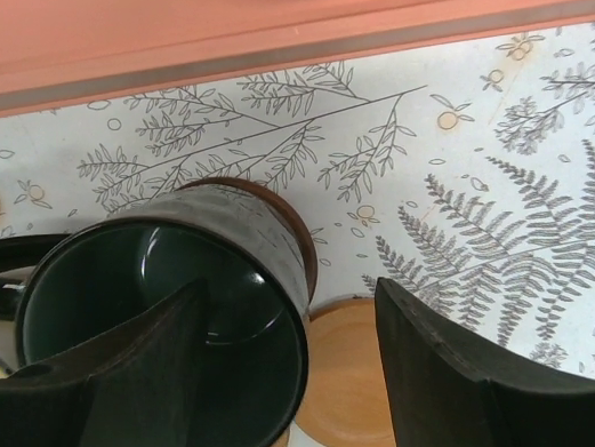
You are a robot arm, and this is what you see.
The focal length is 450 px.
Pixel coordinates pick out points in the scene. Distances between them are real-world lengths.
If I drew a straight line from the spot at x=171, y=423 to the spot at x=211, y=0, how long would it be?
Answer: It's about 6.3 inches.
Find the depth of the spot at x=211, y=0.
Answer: About 7.3 inches from the camera.
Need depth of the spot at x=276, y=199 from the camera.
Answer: It's 8.4 inches away.
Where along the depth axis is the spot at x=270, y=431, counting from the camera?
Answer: 5.5 inches, roughly.
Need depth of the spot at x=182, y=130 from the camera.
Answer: That's 8.4 inches.
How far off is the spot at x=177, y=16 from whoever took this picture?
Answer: Roughly 7.4 inches from the viewpoint.
